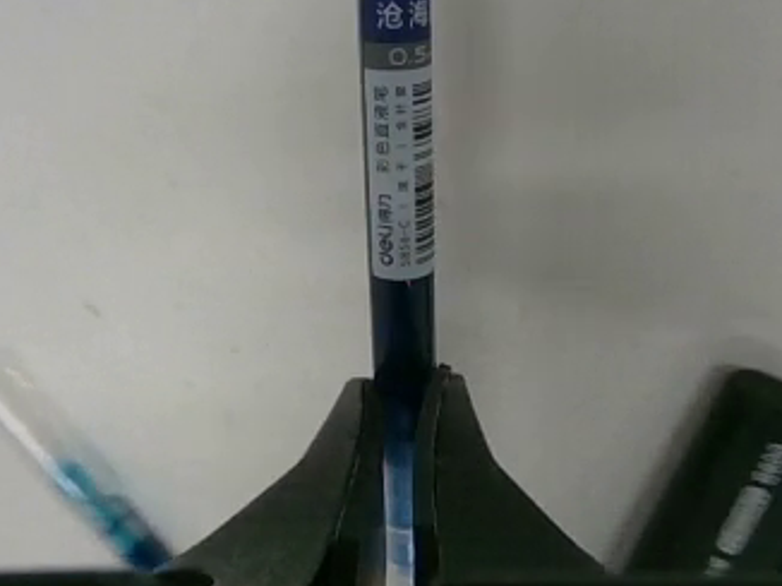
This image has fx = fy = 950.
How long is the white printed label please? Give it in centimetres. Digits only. 2.8
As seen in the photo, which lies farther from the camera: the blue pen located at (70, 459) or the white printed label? blue pen
